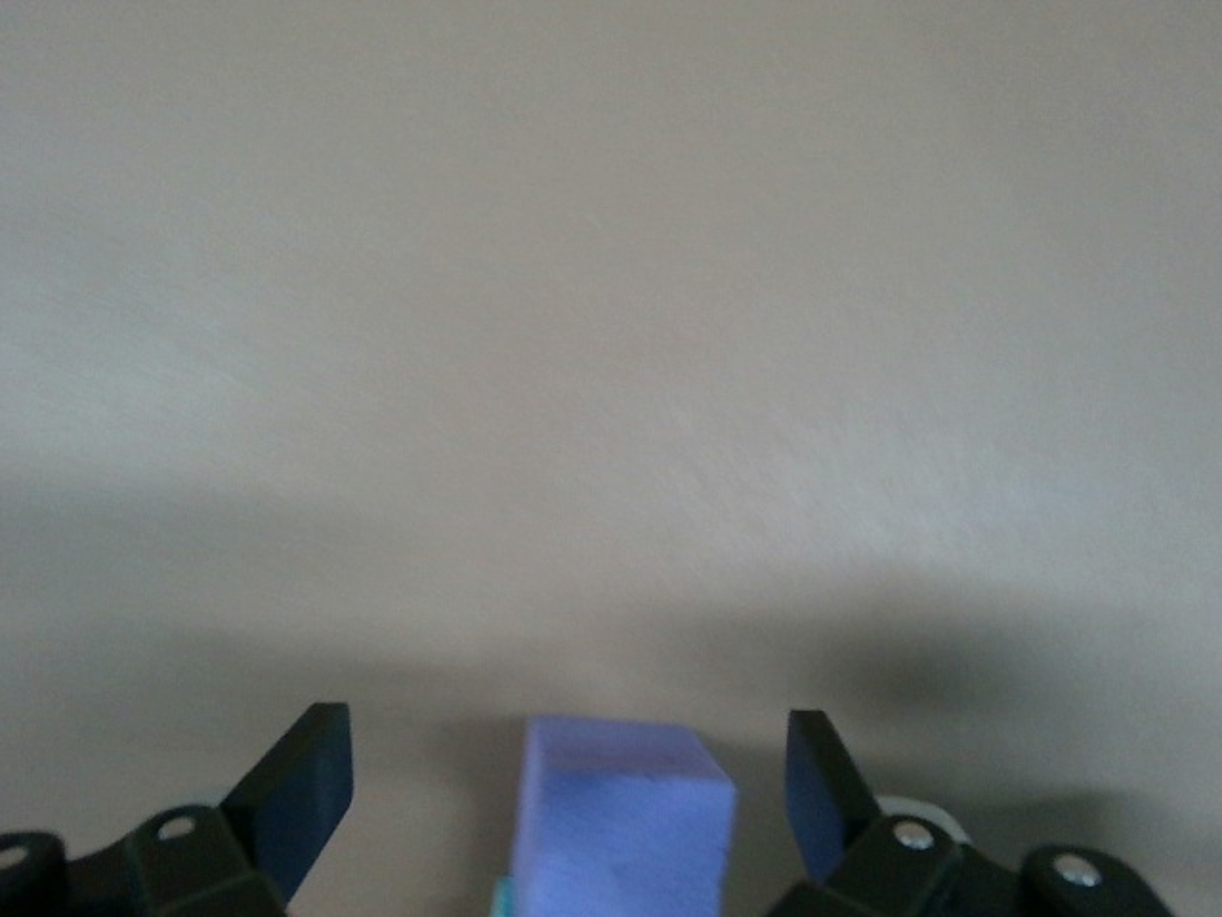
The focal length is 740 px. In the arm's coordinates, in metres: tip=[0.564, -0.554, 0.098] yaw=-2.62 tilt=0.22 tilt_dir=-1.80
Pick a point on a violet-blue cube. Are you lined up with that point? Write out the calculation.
Violet-blue cube: pixel (625, 803)
Going straight down, the gripper lands at: (546, 660)
Error right in the image ≈ 0.019 m
Error up in the image ≈ -0.029 m
Image right, in the arm's axes = (cos(yaw), sin(yaw)) = (cos(-2.62), sin(-2.62)) = (-0.867, -0.498)
Image up, in the arm's axes = (-sin(yaw), cos(yaw)) = (0.498, -0.867)
Move = error right · image right + error up · image up = 0.019 · (-0.867, -0.498) + (-0.029) · (0.498, -0.867) = (-0.031, 0.016) m
New position = tip + move = (0.564, -0.554) + (-0.031, 0.016) = (0.533, -0.538) m
Distance to move = √((-0.031)² + 0.016²) = 0.035 m
Lined up (within 0.02 m)? 0.035 ≥ 0.02, so no
